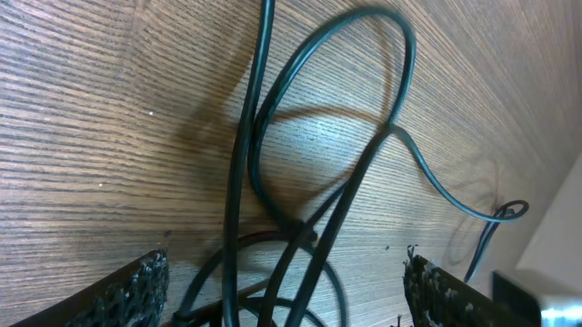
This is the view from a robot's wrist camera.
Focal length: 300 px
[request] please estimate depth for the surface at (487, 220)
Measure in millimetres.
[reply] 421 millimetres from the camera.
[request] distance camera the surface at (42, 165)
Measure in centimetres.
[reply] Its depth is about 9.8 centimetres.
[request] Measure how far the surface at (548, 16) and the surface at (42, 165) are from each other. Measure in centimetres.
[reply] I get 42.1 centimetres.
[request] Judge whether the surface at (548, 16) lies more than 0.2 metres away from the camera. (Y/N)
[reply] Y
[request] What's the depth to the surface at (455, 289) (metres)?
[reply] It's about 0.071 metres away.
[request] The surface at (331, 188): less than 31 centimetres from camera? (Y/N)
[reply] Y
